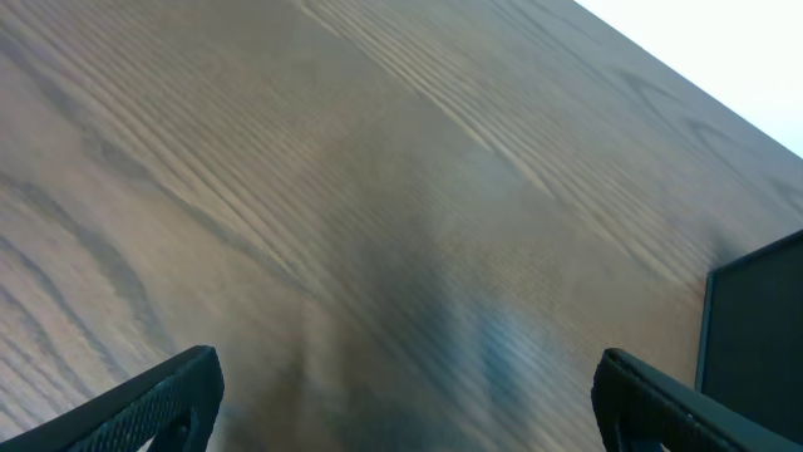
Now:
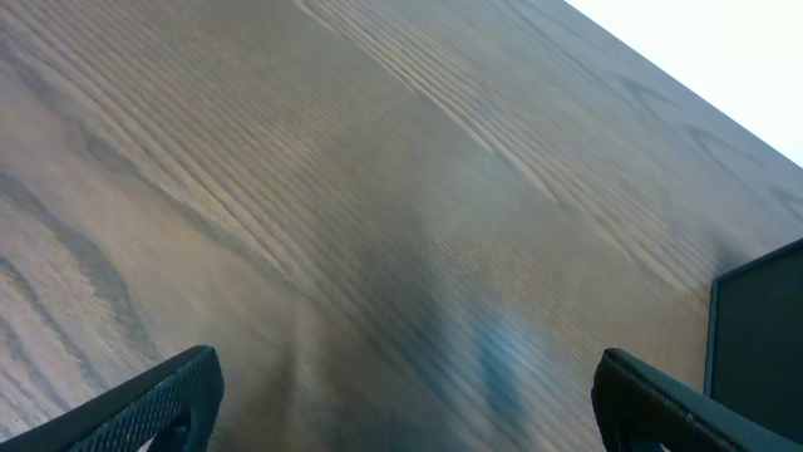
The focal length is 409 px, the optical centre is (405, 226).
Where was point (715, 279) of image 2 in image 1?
[711, 272]
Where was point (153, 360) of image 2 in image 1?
[171, 355]
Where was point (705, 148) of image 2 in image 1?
[705, 142]
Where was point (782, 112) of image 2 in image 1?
[784, 104]
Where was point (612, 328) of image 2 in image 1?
[607, 321]
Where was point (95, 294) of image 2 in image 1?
[116, 294]
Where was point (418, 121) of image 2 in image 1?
[418, 121]
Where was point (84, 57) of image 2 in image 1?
[98, 66]
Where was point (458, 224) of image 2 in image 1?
[457, 222]
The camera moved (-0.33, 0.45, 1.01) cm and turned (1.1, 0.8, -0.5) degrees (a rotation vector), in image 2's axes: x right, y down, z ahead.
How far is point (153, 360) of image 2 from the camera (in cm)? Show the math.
Same point in image 1: (171, 355)
Lens distortion: small
Corrected for the turn = (171, 355) rotated by (-1.1, -0.8, 0.5) degrees = (161, 363)
Disparity in x = 161 - 153 = 8 px, too small to triangulate
Depth by eye ~ 16.9 cm
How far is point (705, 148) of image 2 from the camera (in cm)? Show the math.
Same point in image 1: (705, 142)
Lens distortion: small
Corrected for the turn = (705, 142) rotated by (-1.1, -0.8, 0.5) degrees = (696, 154)
Disparity in x = 696 - 705 = -9 px, too small to triangulate
Depth by eye ~ 44.0 cm
